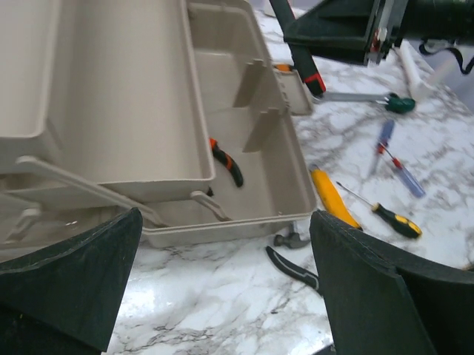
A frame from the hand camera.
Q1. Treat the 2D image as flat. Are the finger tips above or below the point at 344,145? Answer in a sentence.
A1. The finger tips appear below the point at 344,145 in the 2D image.

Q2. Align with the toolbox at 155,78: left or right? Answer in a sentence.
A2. I'm going with left.

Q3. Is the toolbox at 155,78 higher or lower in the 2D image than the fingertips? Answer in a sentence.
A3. The toolbox at 155,78 is higher in the 2D image.

